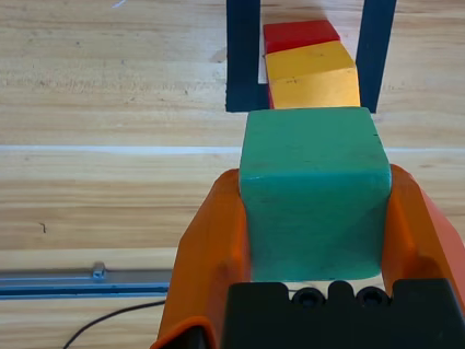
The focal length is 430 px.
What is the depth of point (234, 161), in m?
0.306
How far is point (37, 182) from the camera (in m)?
0.300
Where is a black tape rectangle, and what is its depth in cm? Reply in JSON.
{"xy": [243, 13], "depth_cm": 25.5}
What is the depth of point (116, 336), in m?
0.388
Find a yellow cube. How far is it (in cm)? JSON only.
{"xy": [313, 77], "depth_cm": 19.5}
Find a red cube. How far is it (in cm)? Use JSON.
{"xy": [299, 34], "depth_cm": 23.7}
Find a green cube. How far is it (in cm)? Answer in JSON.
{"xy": [313, 192], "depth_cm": 11.6}
